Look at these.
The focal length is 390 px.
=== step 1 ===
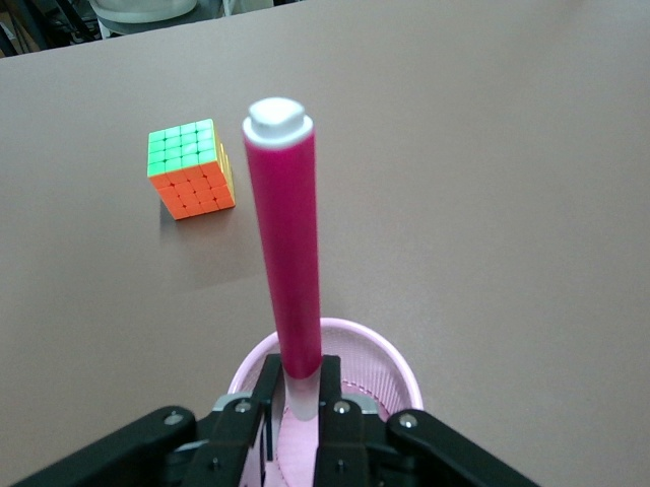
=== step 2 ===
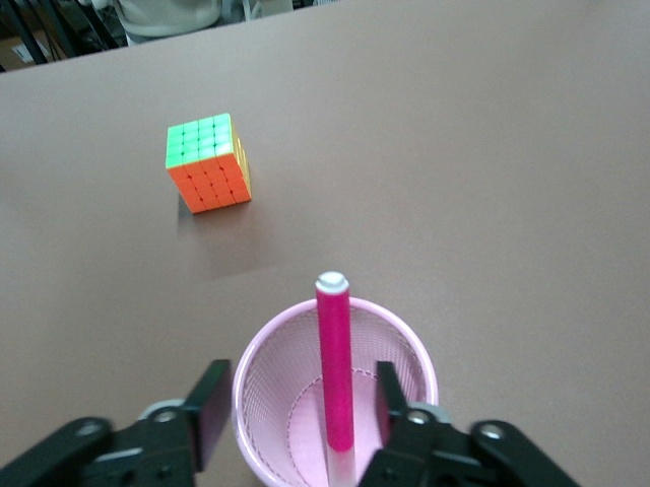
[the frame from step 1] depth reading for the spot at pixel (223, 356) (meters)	0.30
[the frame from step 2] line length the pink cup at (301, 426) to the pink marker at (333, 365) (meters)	0.08
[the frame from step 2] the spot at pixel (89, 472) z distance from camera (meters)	0.10
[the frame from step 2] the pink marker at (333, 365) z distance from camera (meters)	0.19
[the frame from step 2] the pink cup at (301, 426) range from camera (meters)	0.25
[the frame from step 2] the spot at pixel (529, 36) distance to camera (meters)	0.49
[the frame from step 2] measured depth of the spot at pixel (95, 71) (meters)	0.59
